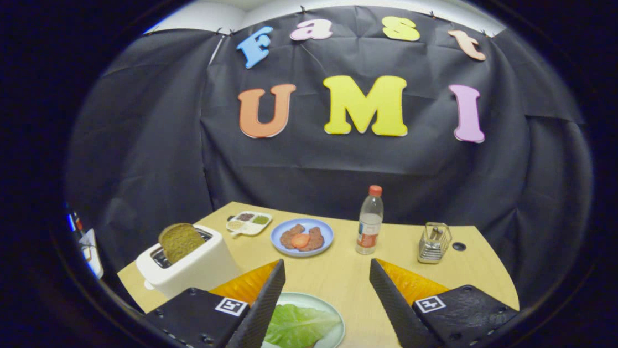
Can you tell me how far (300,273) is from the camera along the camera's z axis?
0.397m

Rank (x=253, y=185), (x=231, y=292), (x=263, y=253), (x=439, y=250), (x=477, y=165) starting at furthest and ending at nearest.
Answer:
(x=253, y=185) > (x=477, y=165) > (x=263, y=253) > (x=439, y=250) > (x=231, y=292)

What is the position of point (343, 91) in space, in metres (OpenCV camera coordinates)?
(0.143, -0.426, 0.704)

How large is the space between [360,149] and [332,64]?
0.498 meters

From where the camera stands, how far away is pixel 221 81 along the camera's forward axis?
824mm

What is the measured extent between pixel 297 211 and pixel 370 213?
0.527m

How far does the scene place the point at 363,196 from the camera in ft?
2.542

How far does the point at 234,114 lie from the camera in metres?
0.876

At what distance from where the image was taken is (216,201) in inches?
40.33

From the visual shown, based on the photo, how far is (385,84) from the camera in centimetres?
63.1

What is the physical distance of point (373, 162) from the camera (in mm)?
734

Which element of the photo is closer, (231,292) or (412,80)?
(231,292)

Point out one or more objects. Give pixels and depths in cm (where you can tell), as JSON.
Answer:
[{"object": "wooden table", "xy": [351, 281], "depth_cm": 35.2}, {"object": "white divided dish", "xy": [249, 223], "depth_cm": 65.5}, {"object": "pale green plate", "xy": [335, 342]}, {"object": "white toaster", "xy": [190, 270]}, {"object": "plastic bottle", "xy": [369, 221], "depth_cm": 43.2}, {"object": "brown bread slice", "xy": [181, 241]}]

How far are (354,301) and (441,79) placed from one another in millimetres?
993

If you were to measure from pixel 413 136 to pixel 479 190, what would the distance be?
1.570 feet

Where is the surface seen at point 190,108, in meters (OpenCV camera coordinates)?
(-0.707, -0.448, 0.793)

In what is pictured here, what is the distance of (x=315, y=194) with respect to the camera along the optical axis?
2.788ft

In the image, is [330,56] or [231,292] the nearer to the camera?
[231,292]
